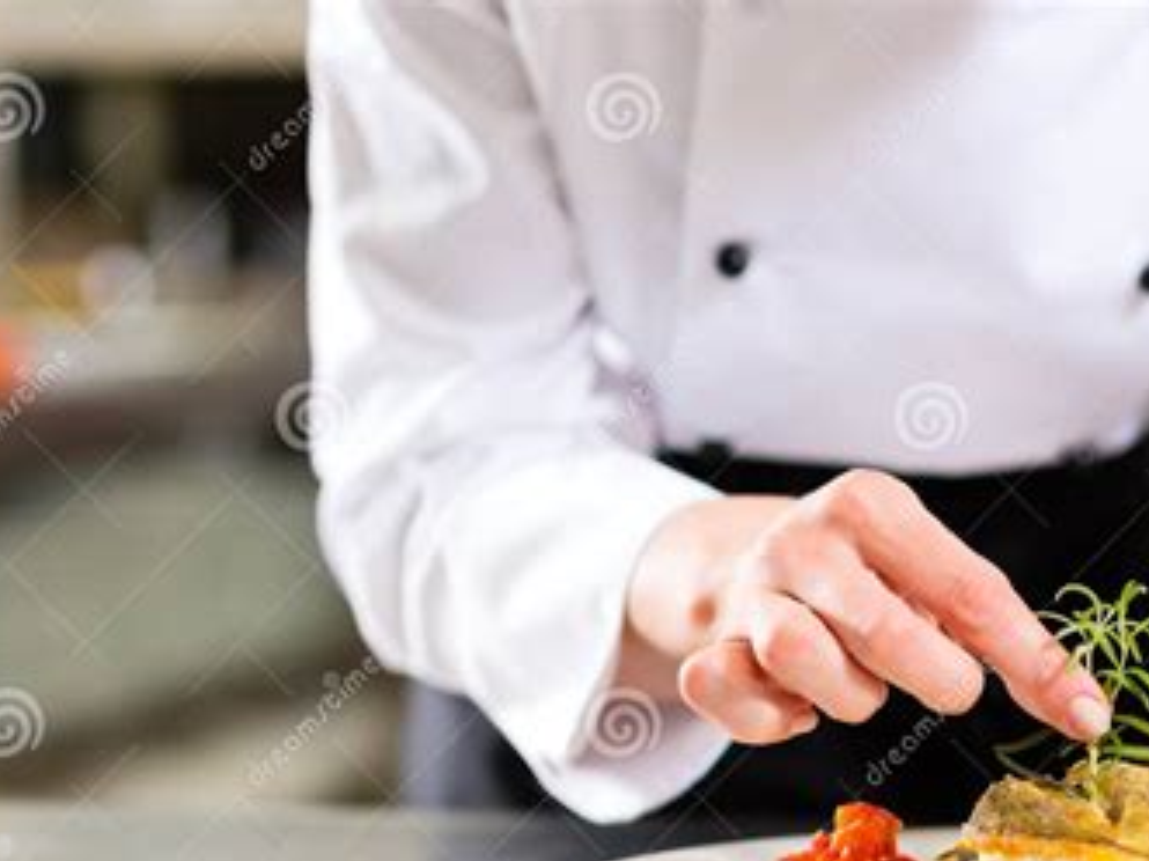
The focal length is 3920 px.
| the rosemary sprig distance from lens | 1131 millimetres |
